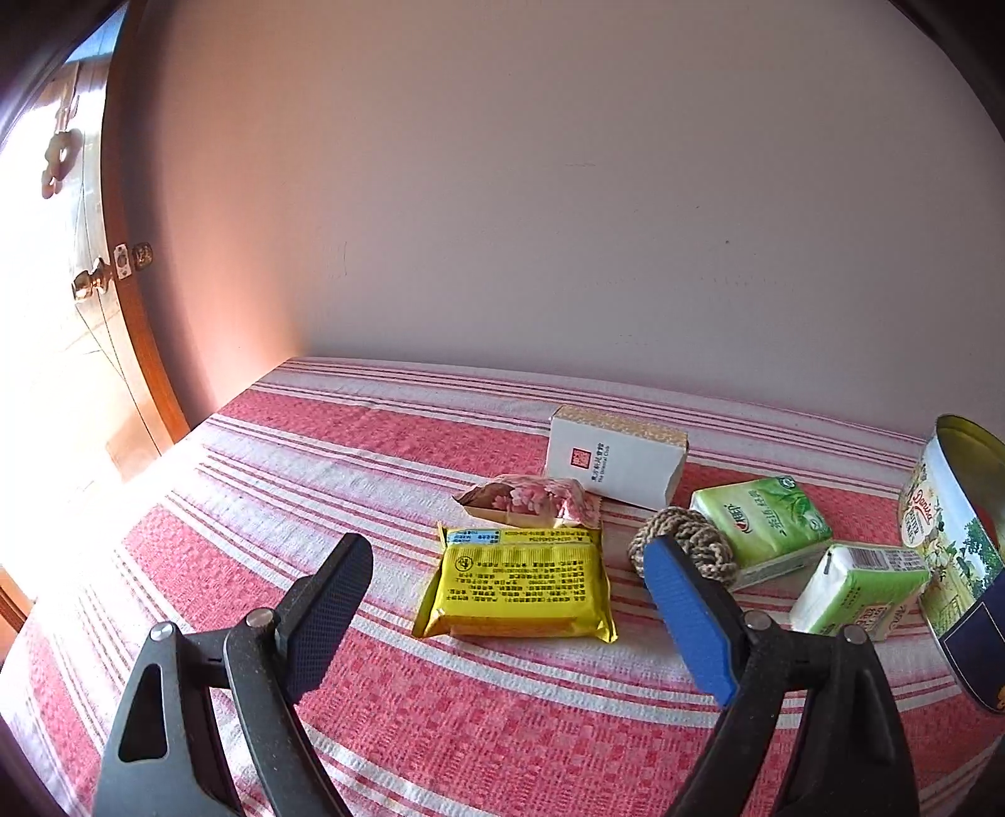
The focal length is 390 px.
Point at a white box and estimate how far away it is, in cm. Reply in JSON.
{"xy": [612, 456], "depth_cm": 20.3}
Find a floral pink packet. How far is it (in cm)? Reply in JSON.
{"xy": [534, 499], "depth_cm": 18.1}
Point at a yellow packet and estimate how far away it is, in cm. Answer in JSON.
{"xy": [519, 584], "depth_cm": 15.0}
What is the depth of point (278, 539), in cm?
19.4
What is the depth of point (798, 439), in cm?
25.3
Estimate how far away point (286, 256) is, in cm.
37.9
